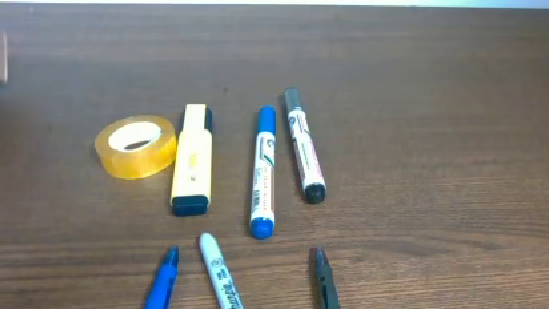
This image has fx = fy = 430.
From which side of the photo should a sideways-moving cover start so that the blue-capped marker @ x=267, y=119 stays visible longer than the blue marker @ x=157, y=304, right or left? Left
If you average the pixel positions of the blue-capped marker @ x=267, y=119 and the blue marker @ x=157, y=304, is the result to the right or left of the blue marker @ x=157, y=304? Right
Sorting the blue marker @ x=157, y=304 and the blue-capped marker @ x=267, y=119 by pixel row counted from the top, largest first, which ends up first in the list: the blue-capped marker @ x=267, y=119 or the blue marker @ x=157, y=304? The blue marker
